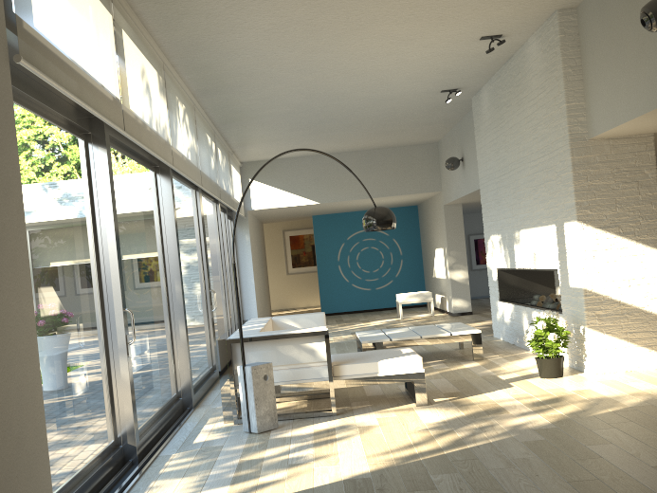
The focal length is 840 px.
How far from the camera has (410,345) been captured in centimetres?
867

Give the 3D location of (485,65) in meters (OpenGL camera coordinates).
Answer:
(1.65, 1.90, -9.07)

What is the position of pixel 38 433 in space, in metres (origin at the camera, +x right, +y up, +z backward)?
(-1.14, -0.73, -3.20)

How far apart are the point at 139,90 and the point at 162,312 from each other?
1.86 metres

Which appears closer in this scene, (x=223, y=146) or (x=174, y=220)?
(x=174, y=220)

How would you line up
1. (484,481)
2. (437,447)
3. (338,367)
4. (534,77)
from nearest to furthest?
(484,481), (437,447), (338,367), (534,77)

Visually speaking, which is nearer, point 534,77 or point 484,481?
point 484,481

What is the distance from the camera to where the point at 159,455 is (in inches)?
211

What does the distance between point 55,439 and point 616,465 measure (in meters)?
2.80

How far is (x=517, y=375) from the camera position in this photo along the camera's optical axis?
7424 millimetres

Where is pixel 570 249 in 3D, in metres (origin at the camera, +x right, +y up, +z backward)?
(2.08, -0.03, -7.40)

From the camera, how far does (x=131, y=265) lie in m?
5.82

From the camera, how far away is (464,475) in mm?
4276

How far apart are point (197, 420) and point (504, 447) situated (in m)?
2.69

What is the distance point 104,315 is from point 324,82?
4.58m

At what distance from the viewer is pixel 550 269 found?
8.08 metres

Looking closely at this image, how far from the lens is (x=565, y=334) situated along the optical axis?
7107 millimetres

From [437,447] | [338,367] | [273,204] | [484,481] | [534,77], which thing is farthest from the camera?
[273,204]

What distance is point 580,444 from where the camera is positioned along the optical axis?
4742 mm

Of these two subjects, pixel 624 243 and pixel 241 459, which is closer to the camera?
pixel 241 459

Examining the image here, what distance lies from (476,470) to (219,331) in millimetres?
5931

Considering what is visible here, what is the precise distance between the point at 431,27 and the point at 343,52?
913 mm

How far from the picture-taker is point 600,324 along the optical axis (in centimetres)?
714
